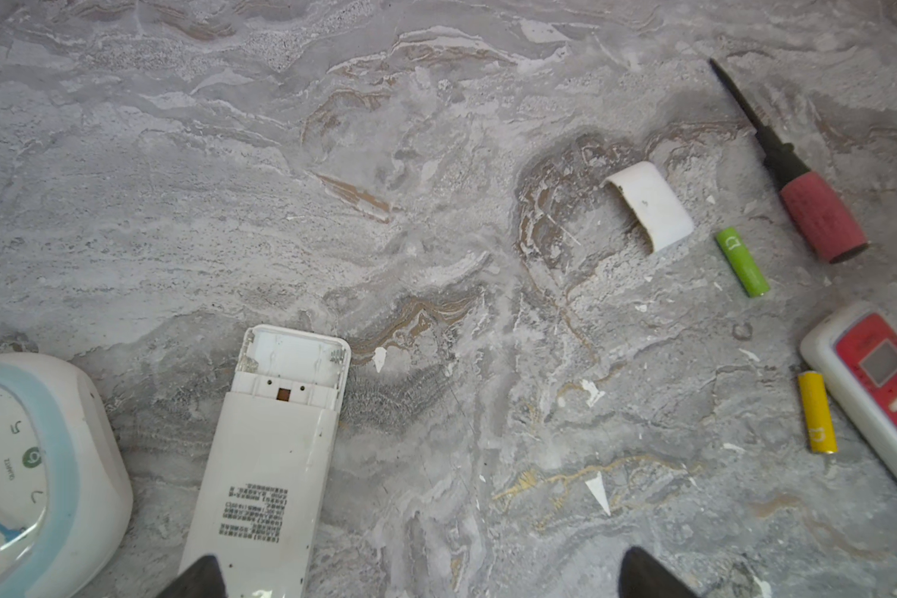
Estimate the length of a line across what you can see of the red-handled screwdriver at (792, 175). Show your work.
True span ≈ 16.2 cm
Endpoints: (709, 60), (851, 257)
Span in the image = √((851 - 709)² + (257 - 60)²) = 243 px
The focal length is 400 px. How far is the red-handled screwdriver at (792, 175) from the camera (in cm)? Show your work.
Depth = focal length × true span / span in the image = 400 × 16.2 / 243 = 26.7 cm
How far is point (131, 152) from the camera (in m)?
0.234
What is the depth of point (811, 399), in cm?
22.3
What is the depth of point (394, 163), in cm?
24.8
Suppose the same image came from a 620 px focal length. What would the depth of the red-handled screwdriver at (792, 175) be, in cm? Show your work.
Depth = focal length × true span / span in the image = 620 × 16.2 / 243 = 41.3 cm
